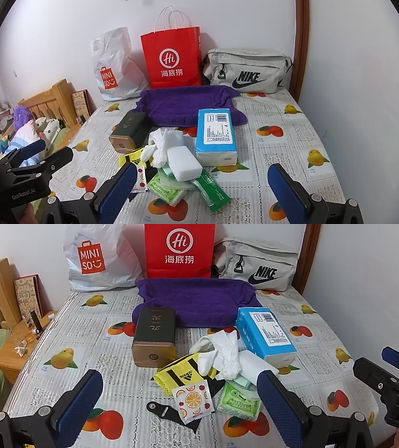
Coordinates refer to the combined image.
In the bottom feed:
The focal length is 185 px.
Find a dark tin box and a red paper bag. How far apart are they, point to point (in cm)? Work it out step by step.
Dark tin box: pixel (154, 335), depth ≈ 33.9 cm
Red paper bag: pixel (180, 242), depth ≈ 56.1 cm
Difference in the image plane ≈ 28.1 cm
Depth difference = 56.1 - 33.9 = 22.2 cm
Distance = sqrt(difference in the image plane^2 + depth difference^2) = sqrt(28.1^2 + 22.2^2) = 35.8 cm
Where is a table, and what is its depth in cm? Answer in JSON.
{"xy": [63, 349], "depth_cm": 36.5}
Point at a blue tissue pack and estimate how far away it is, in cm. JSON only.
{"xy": [264, 333], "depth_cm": 36.5}
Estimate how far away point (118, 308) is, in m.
0.511
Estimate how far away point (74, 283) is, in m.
0.562
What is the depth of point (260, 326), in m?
0.385
